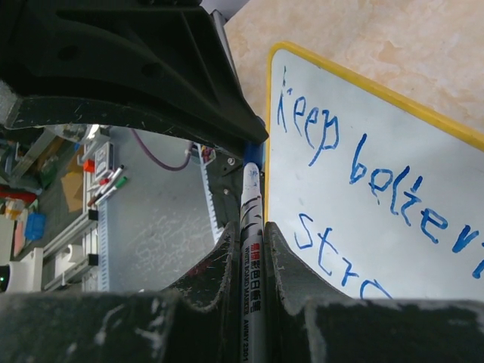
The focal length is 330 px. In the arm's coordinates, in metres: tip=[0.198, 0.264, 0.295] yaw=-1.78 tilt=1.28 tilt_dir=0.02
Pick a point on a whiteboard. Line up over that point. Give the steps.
Whiteboard: at (421, 213)
Going straight down, the gripper lands at: (370, 259)
Offset right in the picture ≈ 0.052 m
Offset up in the picture ≈ 0.021 m
Picture right, in the arm's axes = (cos(yaw), sin(yaw)) = (cos(-1.78), sin(-1.78)) = (-0.208, -0.978)
Picture up, in the arm's axes = (-sin(yaw), cos(yaw)) = (0.978, -0.208)
Move = offset right × picture right + offset up × picture up = 0.052 × (-0.208, -0.978) + 0.021 × (0.978, -0.208) = (0.010, -0.055) m
Target = tip + move = (0.198, 0.264) + (0.010, -0.055) = (0.208, 0.209) m
Distance to move = √(0.010² + (-0.055)²) = 0.056 m
Lined up before the move (within 0.02 m)? 0.056 ≥ 0.02, so no
